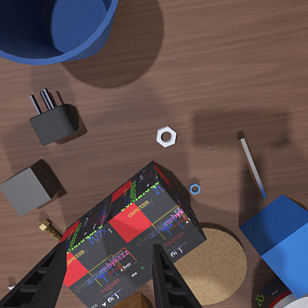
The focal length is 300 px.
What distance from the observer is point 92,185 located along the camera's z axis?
0.280m

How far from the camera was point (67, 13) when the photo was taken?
0.243m

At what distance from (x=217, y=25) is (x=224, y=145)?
4.08 inches

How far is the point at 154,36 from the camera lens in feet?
0.840

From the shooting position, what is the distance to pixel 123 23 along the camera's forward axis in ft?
0.827

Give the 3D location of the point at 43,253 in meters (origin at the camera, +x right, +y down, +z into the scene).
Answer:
(-0.112, 0.100, 0.292)

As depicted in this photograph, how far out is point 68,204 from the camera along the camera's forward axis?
28.3 centimetres

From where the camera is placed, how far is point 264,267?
31.1 centimetres

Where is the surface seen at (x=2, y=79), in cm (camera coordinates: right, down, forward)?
(-13.5, -6.6, 25.4)

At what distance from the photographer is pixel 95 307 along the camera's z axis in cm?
23.4

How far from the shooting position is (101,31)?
14.8 cm

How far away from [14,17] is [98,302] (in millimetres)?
221

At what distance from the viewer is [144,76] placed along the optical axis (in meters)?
0.263

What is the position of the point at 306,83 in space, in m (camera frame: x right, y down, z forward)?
(0.132, -0.062, 0.274)
